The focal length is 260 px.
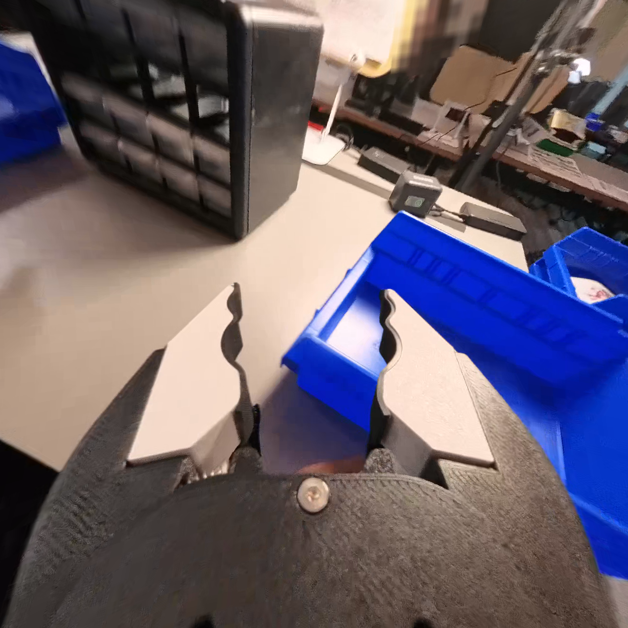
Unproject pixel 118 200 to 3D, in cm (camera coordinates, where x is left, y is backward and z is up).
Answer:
(26.2, -35.3, 15.2)

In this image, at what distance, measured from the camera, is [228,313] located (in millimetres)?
108

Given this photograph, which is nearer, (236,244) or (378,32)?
(236,244)

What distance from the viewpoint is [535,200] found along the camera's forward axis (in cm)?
321.3

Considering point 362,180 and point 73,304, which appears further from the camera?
point 362,180

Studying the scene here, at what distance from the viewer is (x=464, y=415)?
7.1 centimetres

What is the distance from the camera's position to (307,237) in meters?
0.399

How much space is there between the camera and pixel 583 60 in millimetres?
2685

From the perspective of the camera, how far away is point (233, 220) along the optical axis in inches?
12.99

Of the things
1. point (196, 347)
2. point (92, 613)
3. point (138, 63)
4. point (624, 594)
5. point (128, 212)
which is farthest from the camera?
point (128, 212)

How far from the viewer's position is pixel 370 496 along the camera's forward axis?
0.051m

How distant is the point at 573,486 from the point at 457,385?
0.285 metres

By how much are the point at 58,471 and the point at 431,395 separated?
0.819 feet

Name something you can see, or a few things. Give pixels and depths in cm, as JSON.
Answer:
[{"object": "dark adapter", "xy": [493, 217], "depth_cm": 54.0}, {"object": "black box", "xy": [414, 197], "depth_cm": 48.2}]

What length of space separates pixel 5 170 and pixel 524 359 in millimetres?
700

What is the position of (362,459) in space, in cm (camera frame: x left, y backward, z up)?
(-4.2, -22.6, -12.5)

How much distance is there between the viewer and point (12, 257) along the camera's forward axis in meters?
0.269
